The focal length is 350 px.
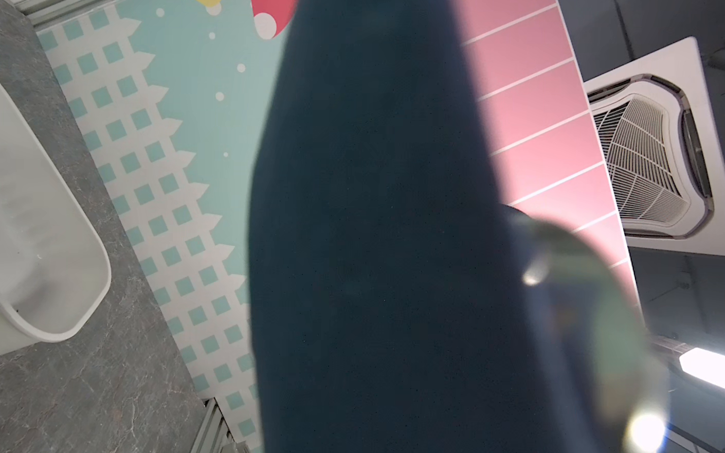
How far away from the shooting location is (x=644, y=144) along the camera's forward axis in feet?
6.512

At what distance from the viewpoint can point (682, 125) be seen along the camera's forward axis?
1.821 m

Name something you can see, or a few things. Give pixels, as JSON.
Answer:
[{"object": "napkin", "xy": [380, 265]}]

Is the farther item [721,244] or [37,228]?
[721,244]

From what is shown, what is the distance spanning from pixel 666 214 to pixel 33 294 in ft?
8.370

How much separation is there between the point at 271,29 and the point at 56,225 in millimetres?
495

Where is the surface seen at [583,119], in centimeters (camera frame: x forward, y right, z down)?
(78.9, 44.7, -20.5)

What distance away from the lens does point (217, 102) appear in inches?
24.94

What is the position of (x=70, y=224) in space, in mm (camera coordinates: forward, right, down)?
(342, -323, -2)

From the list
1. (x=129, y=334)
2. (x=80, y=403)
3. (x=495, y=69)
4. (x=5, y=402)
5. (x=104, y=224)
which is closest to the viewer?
(x=5, y=402)

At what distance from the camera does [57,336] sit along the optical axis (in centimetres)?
24.9

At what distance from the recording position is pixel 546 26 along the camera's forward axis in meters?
0.766

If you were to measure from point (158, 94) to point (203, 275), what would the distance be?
12.93 inches

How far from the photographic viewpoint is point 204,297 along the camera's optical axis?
2.090 ft

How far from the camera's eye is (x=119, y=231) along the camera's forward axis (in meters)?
0.536

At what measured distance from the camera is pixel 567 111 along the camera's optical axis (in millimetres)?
781

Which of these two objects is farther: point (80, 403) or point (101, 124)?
point (101, 124)

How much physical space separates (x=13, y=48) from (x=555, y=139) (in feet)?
3.121
